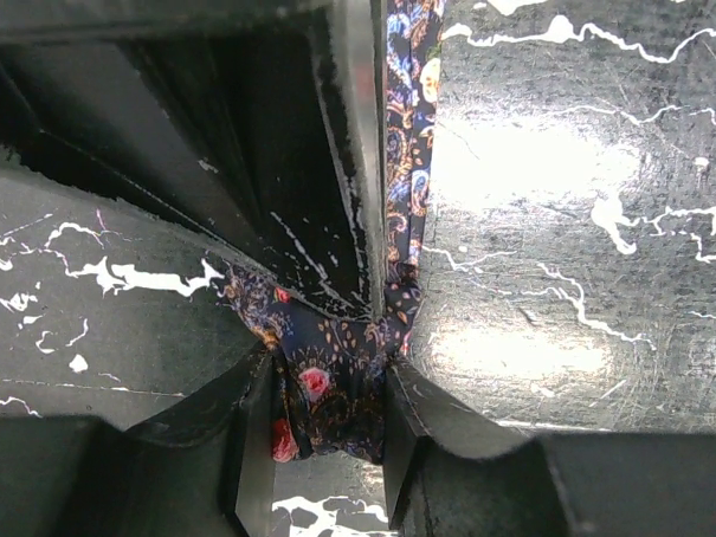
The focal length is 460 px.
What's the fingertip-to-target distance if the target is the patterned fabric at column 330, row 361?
Around 2.6 cm.
